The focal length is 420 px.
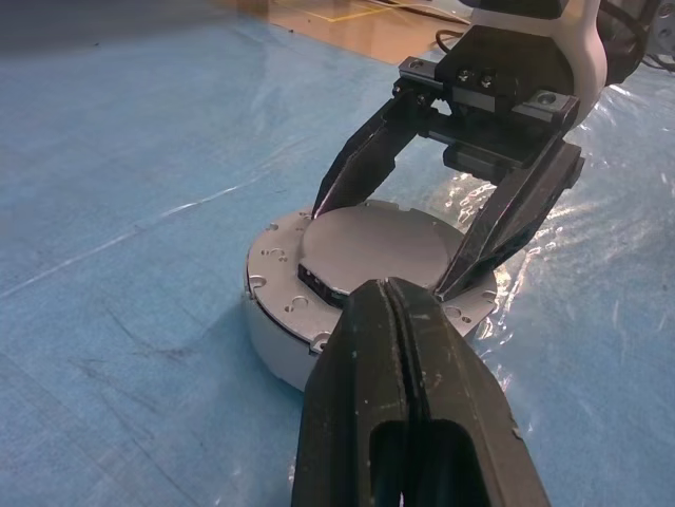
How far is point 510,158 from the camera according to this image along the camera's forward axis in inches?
6.43

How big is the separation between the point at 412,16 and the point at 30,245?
2.399 ft

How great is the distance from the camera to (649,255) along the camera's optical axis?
257 millimetres

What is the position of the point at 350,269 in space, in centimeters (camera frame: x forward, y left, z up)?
(14.0, -0.5, -0.4)

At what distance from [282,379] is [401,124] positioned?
11.9 centimetres

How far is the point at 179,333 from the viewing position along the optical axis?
6.23 inches

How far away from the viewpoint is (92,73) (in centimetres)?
34.7

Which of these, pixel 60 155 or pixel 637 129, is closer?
pixel 60 155

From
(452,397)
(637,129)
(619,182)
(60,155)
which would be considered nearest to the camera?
(452,397)

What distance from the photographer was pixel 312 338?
0.125 meters

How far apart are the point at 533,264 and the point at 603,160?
20.2 cm

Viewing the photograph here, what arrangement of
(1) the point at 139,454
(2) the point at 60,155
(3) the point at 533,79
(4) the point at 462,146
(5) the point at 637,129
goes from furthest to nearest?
(5) the point at 637,129
(2) the point at 60,155
(4) the point at 462,146
(3) the point at 533,79
(1) the point at 139,454

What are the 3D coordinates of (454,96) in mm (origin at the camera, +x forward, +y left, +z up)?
(168, -49, 67)

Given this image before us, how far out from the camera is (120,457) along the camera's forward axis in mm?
122

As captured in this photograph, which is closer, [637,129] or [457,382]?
[457,382]

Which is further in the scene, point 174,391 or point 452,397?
point 174,391

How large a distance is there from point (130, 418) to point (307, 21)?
1.971 feet

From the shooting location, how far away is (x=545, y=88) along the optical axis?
0.152 metres

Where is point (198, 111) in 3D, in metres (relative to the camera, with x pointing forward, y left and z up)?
(0.315, 0.105, 0.113)

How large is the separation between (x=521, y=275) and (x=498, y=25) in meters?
0.124

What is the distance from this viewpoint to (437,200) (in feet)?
0.885

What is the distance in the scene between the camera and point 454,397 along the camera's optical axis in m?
0.060

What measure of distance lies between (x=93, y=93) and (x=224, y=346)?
270 mm
